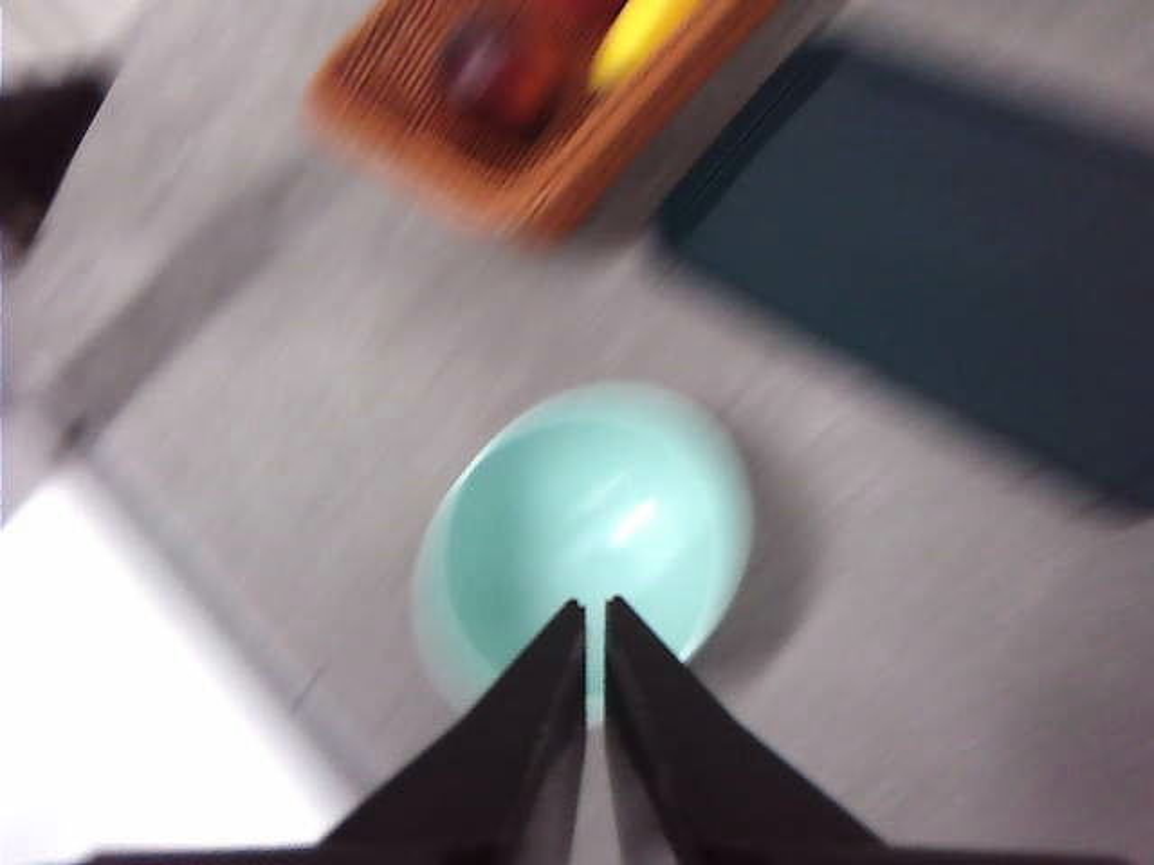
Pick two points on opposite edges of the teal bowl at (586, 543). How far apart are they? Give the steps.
Actual size ≈ 16.6 cm
Edge pixels: (423, 656), (737, 451)
Size in the image = √((737 − 423)² + (656 − 451)²) = 375 px
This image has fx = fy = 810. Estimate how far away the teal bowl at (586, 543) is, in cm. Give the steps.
Distance = focal length × actual size ÷ size in the image = 810 × 16.6 ÷ 375 = 35.9 cm
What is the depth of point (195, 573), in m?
0.41
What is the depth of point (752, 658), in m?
0.32
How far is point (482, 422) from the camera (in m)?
0.40
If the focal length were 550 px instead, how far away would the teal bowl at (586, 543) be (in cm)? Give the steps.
Distance = focal length × actual size ÷ size in the image = 550 × 16.6 ÷ 375 = 24.3 cm
